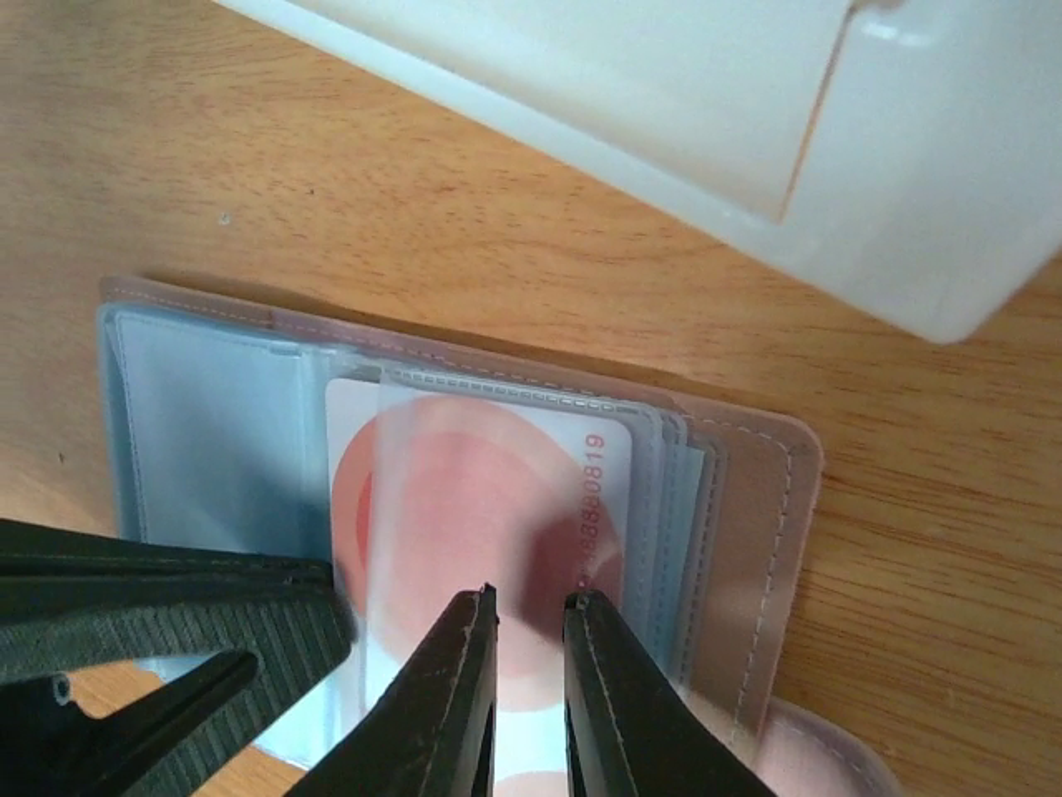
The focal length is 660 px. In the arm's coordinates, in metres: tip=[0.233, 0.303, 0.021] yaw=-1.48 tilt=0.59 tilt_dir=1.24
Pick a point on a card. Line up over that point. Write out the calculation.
Card: pixel (482, 482)
Spot straight below the gripper: (549, 608)
Offset right in the image ≈ -0.011 m
Offset up in the image ≈ 0.019 m
Image right, in the arm's axes = (cos(yaw), sin(yaw)) = (cos(-1.48), sin(-1.48)) = (0.091, -0.996)
Image up, in the arm's axes = (-sin(yaw), cos(yaw)) = (0.996, 0.091)
Move = offset right * image right + offset up * image up = -0.011 * (0.091, -0.996) + 0.019 * (0.996, 0.091) = (0.018, 0.013) m
Goal = tip + move = (0.233, 0.303) + (0.018, 0.013) = (0.251, 0.316) m
Distance to move = sqrt(0.018^2 + 0.013^2) = 0.022 m
Already lined up (within 0.02 m)? 0.022 >= 0.02, so no
